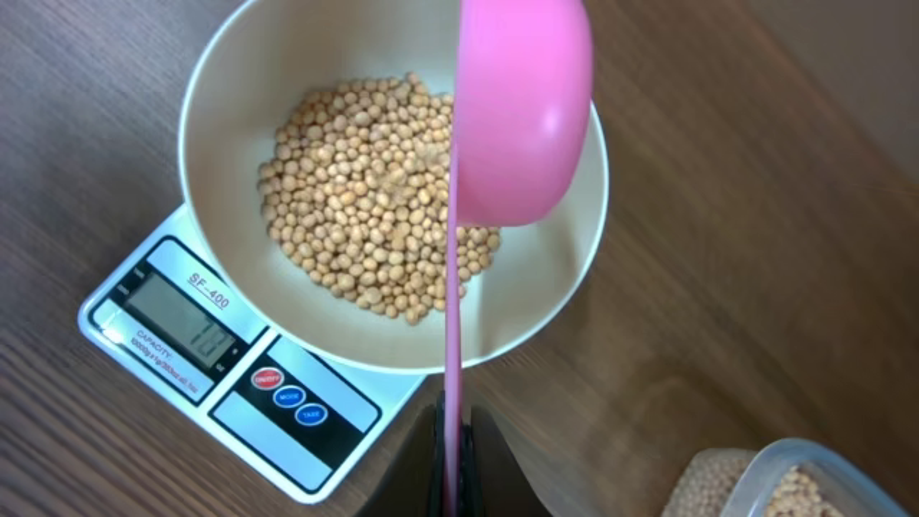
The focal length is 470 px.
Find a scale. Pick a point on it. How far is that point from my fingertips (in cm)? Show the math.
Where the fingertips would meet: at (453, 428), depth ≈ 9.5 cm
Scale: at (297, 410), depth ≈ 23.5 cm
Forward = object depth - fingertip depth = 23.5 - 9.5 = 14.0 cm
Right of the fingertips ≈ -7.9 cm
Down from the fingertips ≈ 4.2 cm
Straight-line distance = √(forward² + right² + down²) = √(14.0² + (-7.9)² + 4.2²) = 16.6 cm
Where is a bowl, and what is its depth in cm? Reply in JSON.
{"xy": [292, 45], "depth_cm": 20.3}
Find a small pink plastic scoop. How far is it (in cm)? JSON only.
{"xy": [524, 58], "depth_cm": 10.8}
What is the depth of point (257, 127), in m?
0.212
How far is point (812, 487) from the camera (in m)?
0.275
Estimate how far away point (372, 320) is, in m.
0.219
